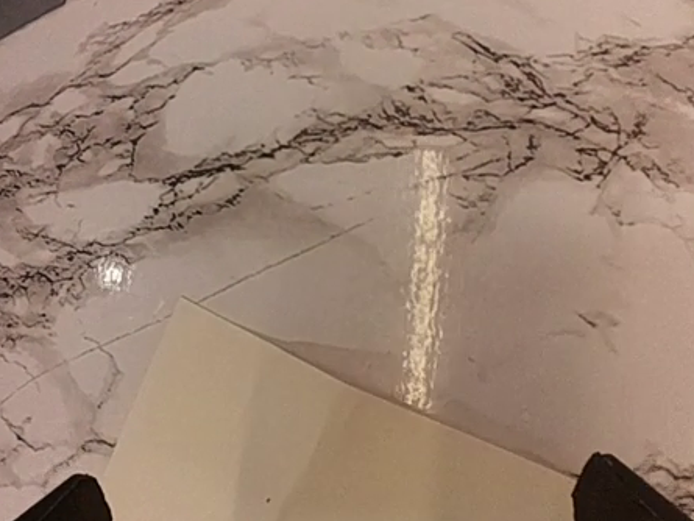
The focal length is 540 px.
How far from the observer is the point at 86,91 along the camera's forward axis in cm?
22.3

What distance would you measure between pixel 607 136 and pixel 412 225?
7.7 cm

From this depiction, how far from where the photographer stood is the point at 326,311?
177 mm

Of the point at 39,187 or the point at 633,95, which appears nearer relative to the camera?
the point at 633,95

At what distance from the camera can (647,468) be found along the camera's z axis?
0.473 feet

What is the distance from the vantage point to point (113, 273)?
19.7 cm

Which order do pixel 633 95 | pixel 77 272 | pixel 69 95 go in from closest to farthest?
1. pixel 633 95
2. pixel 77 272
3. pixel 69 95

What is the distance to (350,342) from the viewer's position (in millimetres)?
173

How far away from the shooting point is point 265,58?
205 mm

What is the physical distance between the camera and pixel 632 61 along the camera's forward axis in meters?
0.174

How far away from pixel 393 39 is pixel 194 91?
84 millimetres

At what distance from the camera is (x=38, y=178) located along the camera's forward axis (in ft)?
0.712

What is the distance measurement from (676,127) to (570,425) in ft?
0.363

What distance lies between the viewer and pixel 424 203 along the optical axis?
0.178 meters

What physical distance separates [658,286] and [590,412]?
47mm

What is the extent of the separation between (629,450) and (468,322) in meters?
0.068

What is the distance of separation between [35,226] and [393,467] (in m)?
0.180

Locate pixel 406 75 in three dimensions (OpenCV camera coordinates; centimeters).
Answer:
(2.2, -6.8, 19.0)

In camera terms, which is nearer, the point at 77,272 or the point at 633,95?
the point at 633,95

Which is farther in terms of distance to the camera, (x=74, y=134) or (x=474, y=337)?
(x=74, y=134)

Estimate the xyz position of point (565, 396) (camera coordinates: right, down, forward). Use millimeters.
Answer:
(68, 43, 155)

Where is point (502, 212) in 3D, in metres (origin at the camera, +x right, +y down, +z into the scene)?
(0.052, -0.015, 0.172)

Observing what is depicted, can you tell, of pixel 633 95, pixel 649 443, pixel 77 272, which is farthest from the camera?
pixel 77 272
